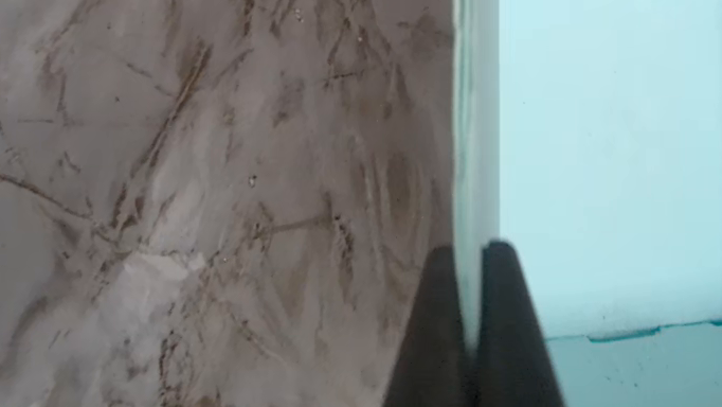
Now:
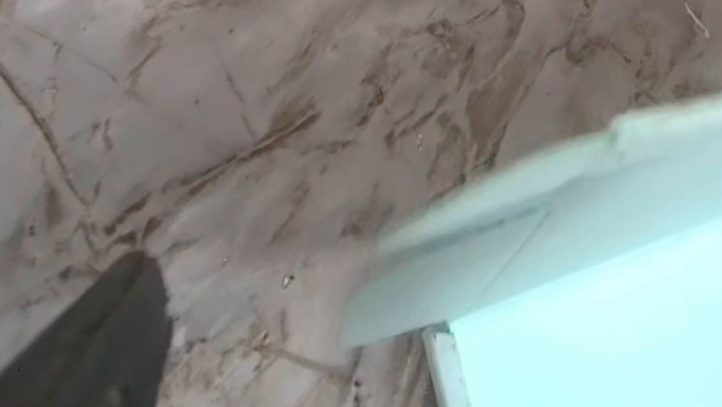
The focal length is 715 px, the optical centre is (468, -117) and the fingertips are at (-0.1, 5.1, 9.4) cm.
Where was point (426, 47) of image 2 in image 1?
out of view
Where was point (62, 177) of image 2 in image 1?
[61, 210]
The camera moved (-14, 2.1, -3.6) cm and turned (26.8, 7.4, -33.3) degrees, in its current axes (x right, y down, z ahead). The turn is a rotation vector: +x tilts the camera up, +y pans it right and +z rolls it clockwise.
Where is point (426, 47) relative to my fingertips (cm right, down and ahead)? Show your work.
In image 1: out of view, so can't triangulate
Depth by eye ≈ 30.1 cm
Right of the camera ≈ -1.8 cm
Down from the camera ≈ 6.4 cm
From the fingertips = (right, down, depth) - fingertips = (-1.8, 6.4, 30.1) - (-0.1, 5.1, 9.4) = (-1.7, 1.3, 20.7) cm
Would the fingertips close on that exact spot? no
